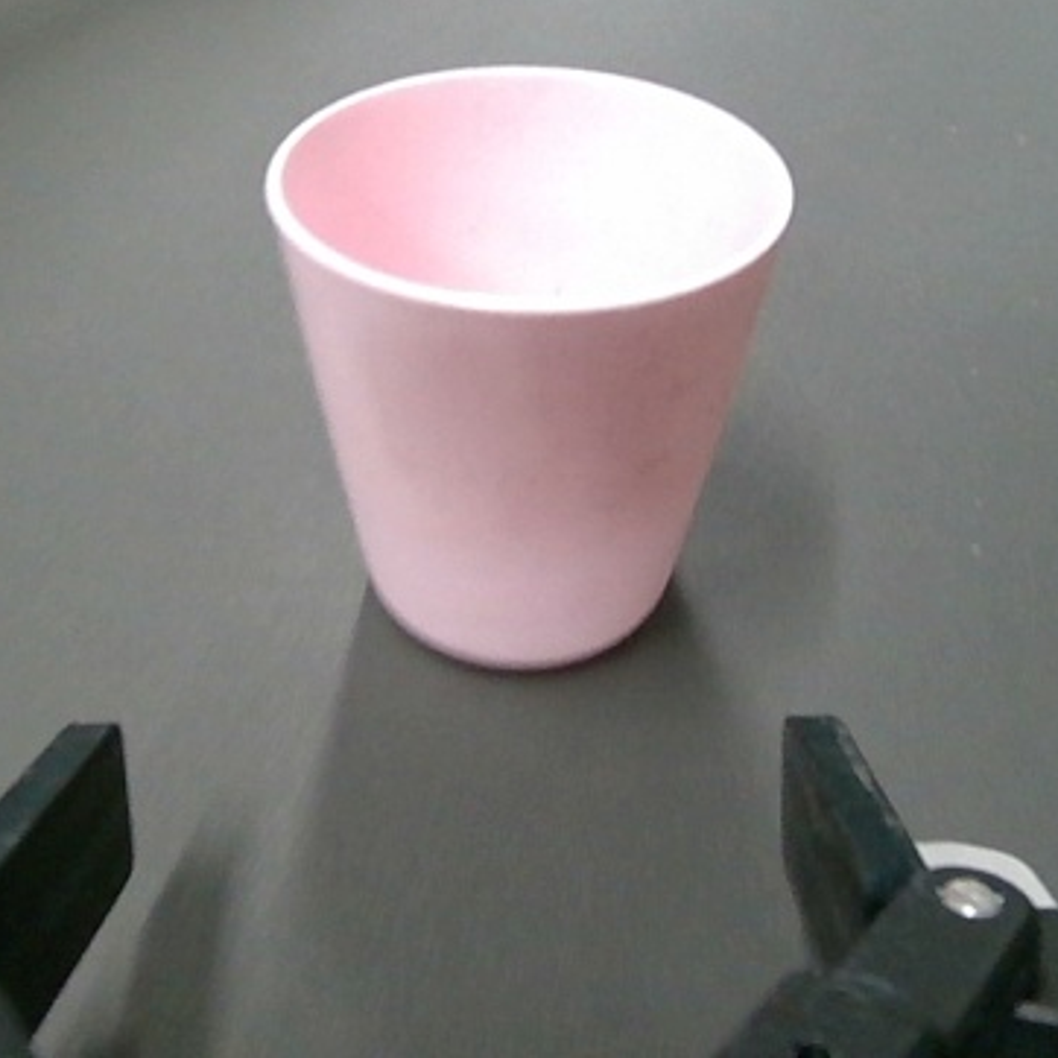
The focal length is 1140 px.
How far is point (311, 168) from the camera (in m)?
0.173
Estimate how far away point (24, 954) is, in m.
0.120
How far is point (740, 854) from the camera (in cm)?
16.8
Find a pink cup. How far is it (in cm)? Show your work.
Pixel: (533, 252)
Edge pixels: (395, 619), (567, 70)
Span in pixels = sqrt((567 - 395)^2 + (619 - 70)^2) = 575 px
Physical span ≈ 9.9 cm
Depth = focal length * physical span / span in pixels = 1140 * 9.9 / 575 = 19.6 cm
